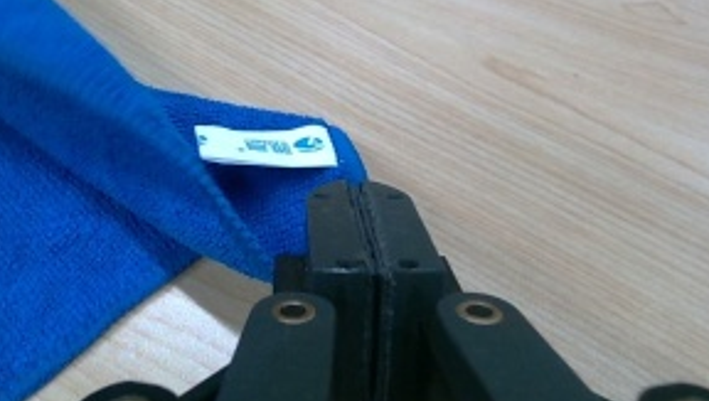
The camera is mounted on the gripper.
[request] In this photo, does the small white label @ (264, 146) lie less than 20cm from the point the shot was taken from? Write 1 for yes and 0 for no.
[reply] 1
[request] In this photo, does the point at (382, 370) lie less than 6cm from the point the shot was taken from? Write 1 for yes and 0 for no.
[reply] 0
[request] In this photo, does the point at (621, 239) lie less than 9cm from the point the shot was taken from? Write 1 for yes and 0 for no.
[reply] 0
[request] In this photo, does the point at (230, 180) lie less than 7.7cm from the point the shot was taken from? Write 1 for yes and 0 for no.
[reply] 0
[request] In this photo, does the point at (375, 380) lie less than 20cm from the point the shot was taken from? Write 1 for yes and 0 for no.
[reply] 1
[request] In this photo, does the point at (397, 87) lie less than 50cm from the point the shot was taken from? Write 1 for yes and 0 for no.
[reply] 1
